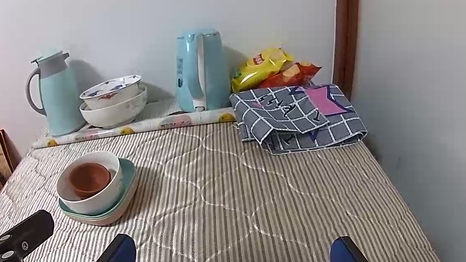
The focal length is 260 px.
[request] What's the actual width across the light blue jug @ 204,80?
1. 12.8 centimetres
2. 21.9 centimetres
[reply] 1
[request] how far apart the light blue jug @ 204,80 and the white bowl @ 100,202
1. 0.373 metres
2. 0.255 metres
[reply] 1
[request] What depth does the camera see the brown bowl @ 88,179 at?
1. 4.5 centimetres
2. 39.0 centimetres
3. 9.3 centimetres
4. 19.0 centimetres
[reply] 2
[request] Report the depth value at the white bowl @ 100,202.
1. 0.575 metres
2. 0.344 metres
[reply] 2
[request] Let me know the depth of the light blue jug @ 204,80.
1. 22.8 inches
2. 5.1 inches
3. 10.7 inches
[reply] 1
